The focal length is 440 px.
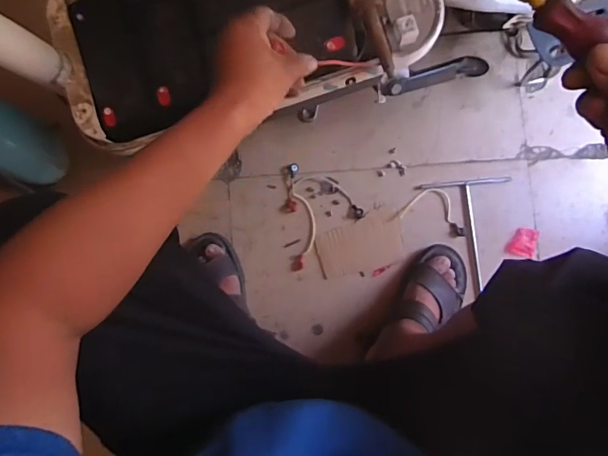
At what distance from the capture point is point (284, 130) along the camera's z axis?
2.786ft

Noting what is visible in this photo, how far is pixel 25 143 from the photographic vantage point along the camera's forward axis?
0.647m

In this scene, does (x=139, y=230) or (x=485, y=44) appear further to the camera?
(x=485, y=44)

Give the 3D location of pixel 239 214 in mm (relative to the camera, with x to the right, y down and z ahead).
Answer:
(-125, -26, 842)

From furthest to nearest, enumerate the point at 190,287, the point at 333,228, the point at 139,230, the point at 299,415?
the point at 333,228
the point at 190,287
the point at 299,415
the point at 139,230

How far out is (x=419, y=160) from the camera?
85.6 cm

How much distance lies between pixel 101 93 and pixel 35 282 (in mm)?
368

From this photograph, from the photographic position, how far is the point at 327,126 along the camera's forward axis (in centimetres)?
86.1

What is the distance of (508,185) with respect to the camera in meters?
0.864

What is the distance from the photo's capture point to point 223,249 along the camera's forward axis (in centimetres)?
81.2

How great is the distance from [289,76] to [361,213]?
44.2cm

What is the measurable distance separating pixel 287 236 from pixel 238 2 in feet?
1.411

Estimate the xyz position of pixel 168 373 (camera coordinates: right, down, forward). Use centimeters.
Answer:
(-13.2, 14.2, 42.6)

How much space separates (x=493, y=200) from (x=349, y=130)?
0.314 metres

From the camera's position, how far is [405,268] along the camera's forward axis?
0.844m

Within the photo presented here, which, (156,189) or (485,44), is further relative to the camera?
(485,44)

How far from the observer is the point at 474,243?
0.850m

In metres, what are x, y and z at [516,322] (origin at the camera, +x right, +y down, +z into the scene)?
(0.212, 0.094, 0.433)

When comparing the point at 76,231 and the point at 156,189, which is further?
the point at 156,189

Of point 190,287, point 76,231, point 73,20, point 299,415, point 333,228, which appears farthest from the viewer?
point 333,228

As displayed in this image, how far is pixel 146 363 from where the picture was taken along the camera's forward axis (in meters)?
0.410

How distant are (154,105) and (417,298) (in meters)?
0.527

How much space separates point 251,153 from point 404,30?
15.78 inches
